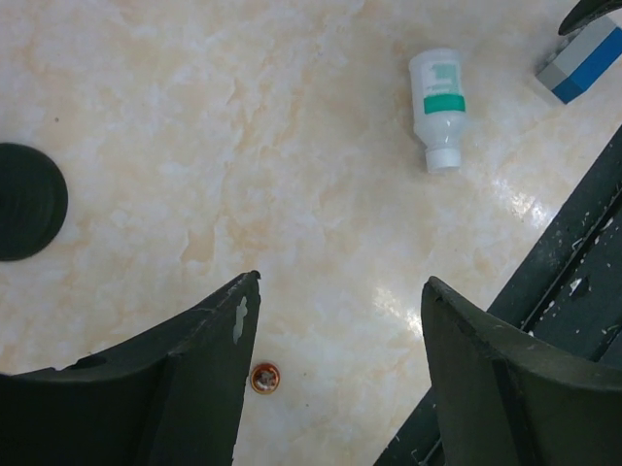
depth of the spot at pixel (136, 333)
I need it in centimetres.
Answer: It's about 39.0 centimetres away.
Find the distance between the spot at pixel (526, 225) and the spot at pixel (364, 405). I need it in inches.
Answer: I get 8.6 inches.
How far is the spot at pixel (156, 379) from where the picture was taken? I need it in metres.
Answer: Roughly 0.070 metres from the viewpoint.
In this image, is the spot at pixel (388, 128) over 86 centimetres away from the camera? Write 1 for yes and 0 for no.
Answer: 0
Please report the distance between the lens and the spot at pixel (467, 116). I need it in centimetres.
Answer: Estimated at 37.9 centimetres.
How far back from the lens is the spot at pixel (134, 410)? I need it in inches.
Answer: Estimated at 2.4 inches.
